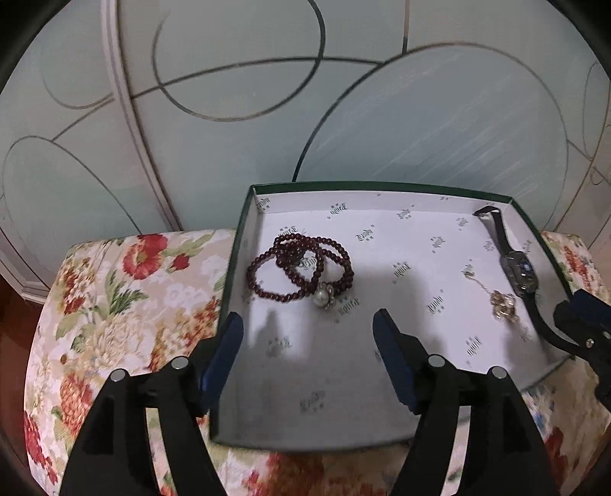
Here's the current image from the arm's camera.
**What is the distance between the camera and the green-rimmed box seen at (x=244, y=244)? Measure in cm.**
17.6 cm

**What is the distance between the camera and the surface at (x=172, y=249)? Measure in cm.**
20.5 cm

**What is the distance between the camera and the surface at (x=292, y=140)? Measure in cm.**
19.5 cm

